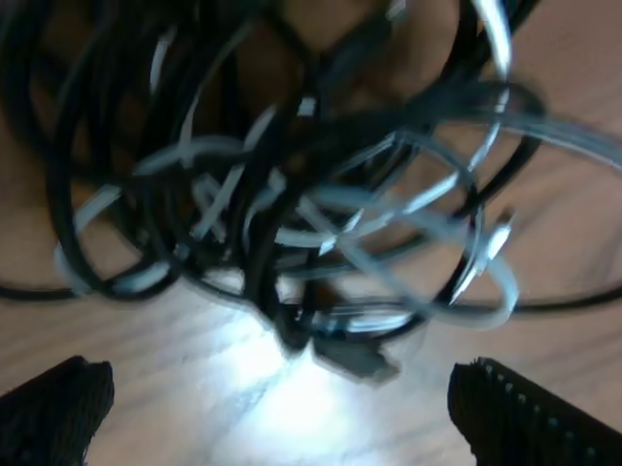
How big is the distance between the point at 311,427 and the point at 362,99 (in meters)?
0.136

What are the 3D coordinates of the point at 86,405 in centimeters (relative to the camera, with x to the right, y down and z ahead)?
(-4.3, 3.3, 7.8)

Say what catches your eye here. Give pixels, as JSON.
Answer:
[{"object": "tangled cables", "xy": [255, 193]}]

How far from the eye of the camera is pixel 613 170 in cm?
18.8

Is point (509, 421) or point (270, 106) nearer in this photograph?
point (509, 421)

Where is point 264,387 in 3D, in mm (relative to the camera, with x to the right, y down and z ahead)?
(-19, 63, 171)

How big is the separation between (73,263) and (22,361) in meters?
0.084

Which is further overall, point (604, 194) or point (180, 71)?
point (604, 194)

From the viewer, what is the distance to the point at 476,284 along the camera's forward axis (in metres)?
0.184

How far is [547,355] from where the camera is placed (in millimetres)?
202

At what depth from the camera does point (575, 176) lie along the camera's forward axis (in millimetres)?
184

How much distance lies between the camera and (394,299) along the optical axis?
6.92 inches

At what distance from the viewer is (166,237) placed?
10.9 cm

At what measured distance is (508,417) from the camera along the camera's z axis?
7.3 centimetres

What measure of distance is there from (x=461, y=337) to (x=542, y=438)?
0.127 m

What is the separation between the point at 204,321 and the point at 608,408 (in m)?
0.205

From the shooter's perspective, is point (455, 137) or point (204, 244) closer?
point (204, 244)

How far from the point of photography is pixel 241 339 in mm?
164
